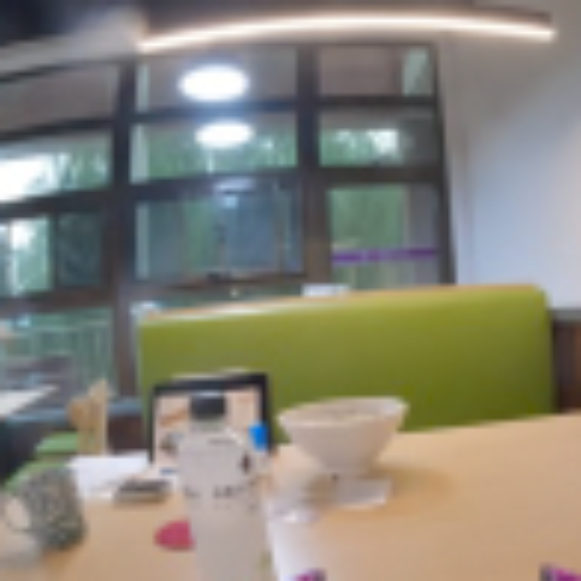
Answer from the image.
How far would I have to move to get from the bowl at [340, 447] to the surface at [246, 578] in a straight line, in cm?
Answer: 36.3 centimetres.
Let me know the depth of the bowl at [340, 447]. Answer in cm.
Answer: 71.8 centimetres.
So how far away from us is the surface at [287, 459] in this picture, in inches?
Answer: 35.1 inches.
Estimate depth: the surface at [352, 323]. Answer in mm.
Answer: 1504 millimetres.
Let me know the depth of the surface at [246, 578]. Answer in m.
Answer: 0.375 metres.
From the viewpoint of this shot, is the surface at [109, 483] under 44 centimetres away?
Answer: Nope.
